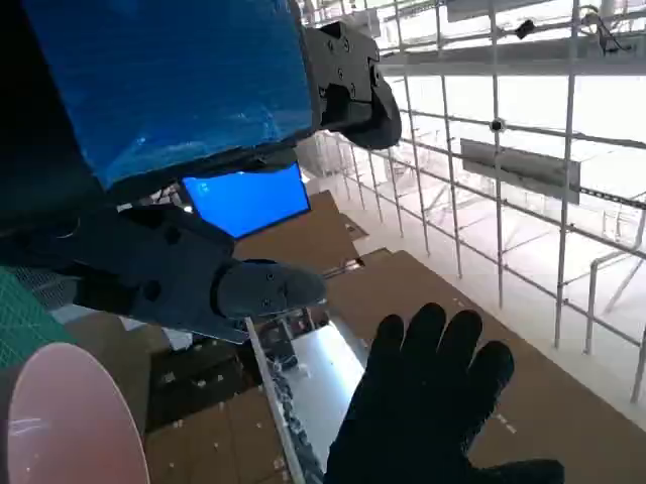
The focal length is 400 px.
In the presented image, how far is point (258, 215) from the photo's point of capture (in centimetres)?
122.0

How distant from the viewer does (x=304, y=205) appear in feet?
4.130

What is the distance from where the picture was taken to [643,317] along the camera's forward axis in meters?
2.528

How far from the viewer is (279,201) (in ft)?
4.019

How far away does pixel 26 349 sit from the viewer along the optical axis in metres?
0.442
